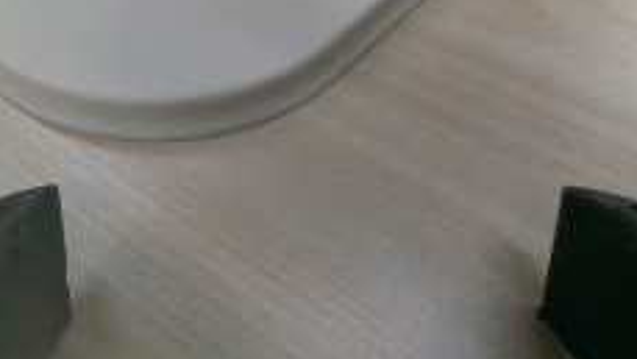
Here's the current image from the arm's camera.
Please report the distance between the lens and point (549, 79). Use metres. 0.137 m.
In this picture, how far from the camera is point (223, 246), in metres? 0.110 m.
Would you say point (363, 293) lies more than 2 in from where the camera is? Yes.
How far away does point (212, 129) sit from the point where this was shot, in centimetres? 12.2 cm.
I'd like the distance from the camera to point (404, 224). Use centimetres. 11.6 cm.
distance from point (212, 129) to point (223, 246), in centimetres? 2.5 cm.
